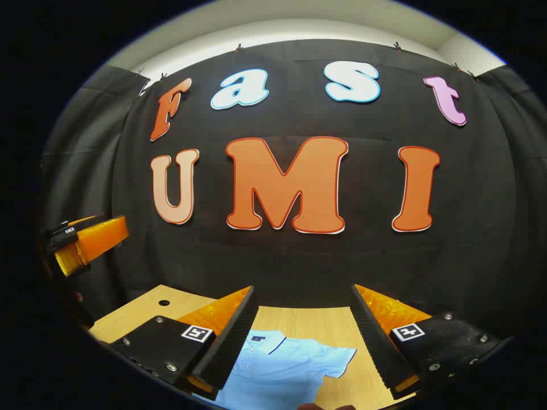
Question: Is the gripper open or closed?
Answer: The gripper is open.

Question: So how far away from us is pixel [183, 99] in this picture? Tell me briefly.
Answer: About 23.5 inches from the camera.

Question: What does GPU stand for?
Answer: Graphics processing unit

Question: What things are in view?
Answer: A light blue collared shirt on a wooden table, black and orange gripper fingers, and colorful letters on a black curtain.

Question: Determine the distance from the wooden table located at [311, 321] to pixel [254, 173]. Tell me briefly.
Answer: It's about 22.7 inches.

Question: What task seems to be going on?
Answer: Probably folding a shirt

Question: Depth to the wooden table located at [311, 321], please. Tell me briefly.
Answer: About 19.3 inches.

